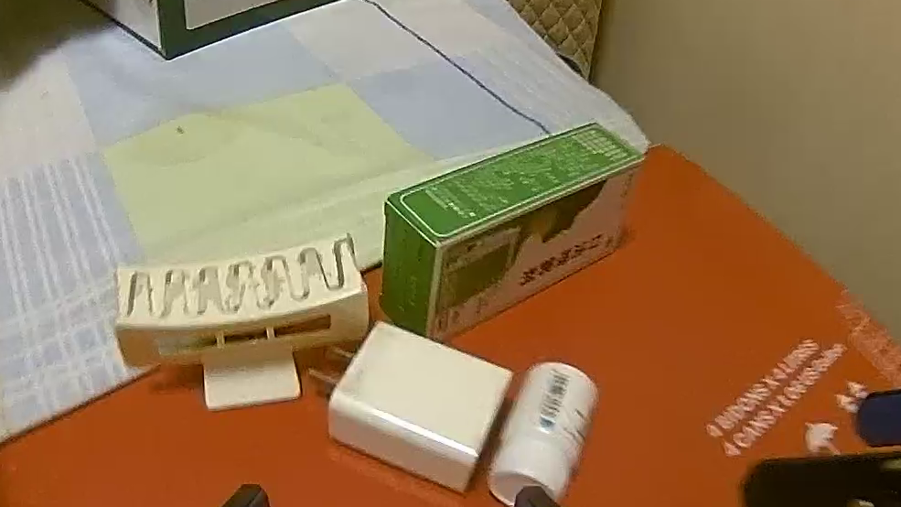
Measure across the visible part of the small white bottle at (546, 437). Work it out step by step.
Physical span ≈ 2.7 cm
Edge pixels: (503, 424), (581, 448)
Span in pixels = √((581 - 503)² + (448 - 424)²) = 82 px
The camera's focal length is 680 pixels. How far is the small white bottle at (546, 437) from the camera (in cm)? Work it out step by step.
Distance = focal length × physical span / span in pixels = 680 × 2.7 / 82 = 22.4 cm
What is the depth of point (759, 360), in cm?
27.7
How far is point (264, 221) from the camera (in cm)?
29.9
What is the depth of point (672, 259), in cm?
31.5
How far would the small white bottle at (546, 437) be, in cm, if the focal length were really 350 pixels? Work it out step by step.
Distance = focal length × physical span / span in pixels = 350 × 2.7 / 82 = 11.5 cm
